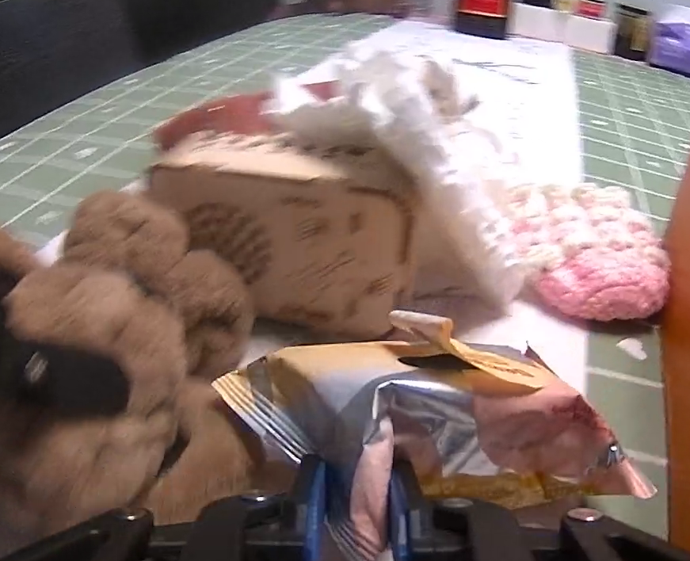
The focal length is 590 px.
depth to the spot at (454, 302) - 28.3 centimetres
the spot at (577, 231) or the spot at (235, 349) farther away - the spot at (577, 231)
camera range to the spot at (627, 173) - 45.1 centimetres
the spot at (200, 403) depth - 19.4 centimetres
